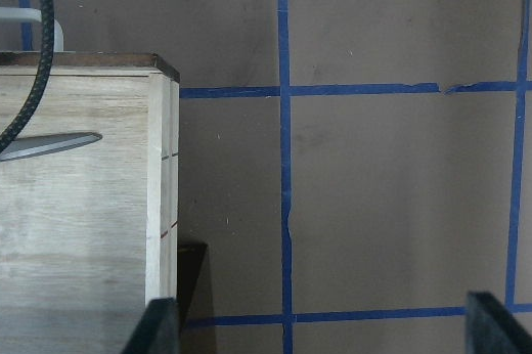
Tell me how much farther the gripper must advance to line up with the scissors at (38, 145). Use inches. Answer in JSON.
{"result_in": 7.6}
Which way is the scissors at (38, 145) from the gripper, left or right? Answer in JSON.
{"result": "left"}
